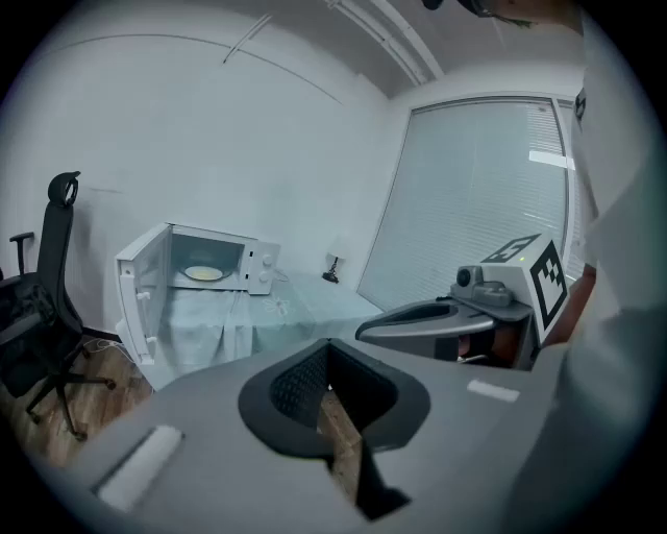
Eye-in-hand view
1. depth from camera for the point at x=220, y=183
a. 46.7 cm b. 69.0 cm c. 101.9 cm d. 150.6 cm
b
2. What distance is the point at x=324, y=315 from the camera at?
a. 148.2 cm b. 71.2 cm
b
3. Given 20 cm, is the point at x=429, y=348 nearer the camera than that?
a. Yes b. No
a
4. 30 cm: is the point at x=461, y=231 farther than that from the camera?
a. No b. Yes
b
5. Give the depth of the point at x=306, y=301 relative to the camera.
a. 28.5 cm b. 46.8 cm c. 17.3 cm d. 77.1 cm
d
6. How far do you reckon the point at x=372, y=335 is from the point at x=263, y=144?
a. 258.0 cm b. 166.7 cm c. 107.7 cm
c
